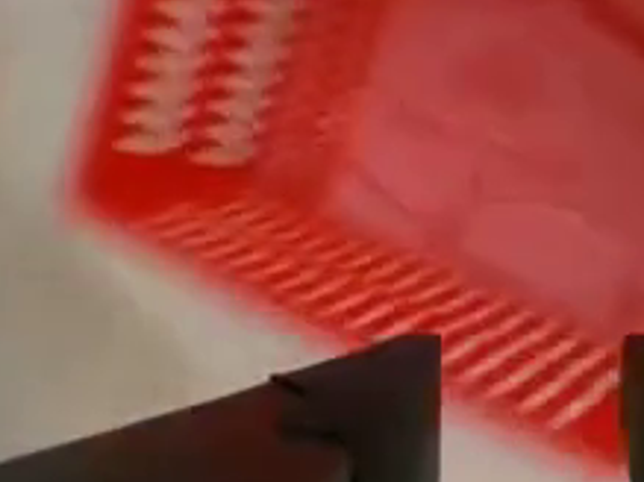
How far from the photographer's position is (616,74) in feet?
0.913

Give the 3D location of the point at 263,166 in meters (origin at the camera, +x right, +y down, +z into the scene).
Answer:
(-0.019, -0.026, 0.339)

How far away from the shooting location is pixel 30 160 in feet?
1.300

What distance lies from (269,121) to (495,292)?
101mm

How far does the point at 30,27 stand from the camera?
40.3cm

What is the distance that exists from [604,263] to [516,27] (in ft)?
0.271

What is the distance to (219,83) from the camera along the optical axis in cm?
31.9

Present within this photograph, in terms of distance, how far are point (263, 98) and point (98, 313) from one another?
11.6 cm

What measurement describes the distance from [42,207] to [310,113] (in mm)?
122

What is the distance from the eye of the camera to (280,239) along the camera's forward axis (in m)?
0.310

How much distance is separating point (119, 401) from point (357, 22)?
173 millimetres

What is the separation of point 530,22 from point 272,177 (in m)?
0.105

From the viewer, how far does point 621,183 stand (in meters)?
0.274

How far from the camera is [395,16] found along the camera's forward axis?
32.9cm

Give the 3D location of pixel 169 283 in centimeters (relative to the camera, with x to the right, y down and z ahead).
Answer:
(-5.6, 1.6, 37.0)

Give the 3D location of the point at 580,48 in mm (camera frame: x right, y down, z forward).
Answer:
(80, -60, 286)

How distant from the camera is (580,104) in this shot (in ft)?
0.934

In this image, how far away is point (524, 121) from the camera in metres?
0.296
